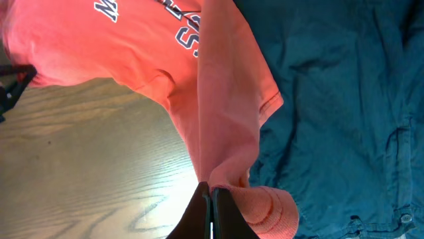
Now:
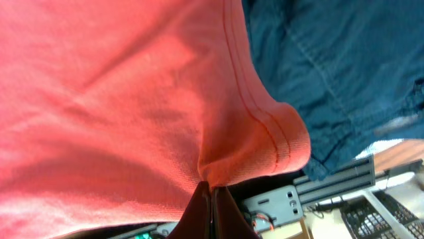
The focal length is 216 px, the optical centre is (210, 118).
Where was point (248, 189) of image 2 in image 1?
out of view
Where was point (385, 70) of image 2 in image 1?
[331, 208]
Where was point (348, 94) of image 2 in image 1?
[314, 220]
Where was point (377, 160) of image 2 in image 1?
out of view
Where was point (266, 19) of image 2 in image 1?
[267, 174]
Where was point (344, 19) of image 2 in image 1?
[305, 182]
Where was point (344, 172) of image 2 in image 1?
out of view
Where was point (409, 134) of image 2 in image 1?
out of view
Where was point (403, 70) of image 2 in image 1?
[341, 210]
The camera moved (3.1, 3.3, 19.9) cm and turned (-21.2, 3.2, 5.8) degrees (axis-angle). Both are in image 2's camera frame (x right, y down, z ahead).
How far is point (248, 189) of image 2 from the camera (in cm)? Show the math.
In image 1: out of view, so can't triangulate
Depth ≈ 29.3 cm
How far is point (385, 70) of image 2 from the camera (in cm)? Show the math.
In image 1: (331, 208)
Lens distortion: small
Corrected for the turn = (331, 208) rotated by (21.2, -3.2, -5.8) degrees = (312, 112)
Disparity in x = 312 − 385 = -73 px
Pixels from centre = 312 − 210 = 102 px
Depth = (focal length × move right − pixels from centre × move ahead) / disparity = (216 × 3.1 − 102 × 19.9) / (-73) = (669.6 − 2029.8) / (-73) = -1360.2 / (-73) = 18.6 cm
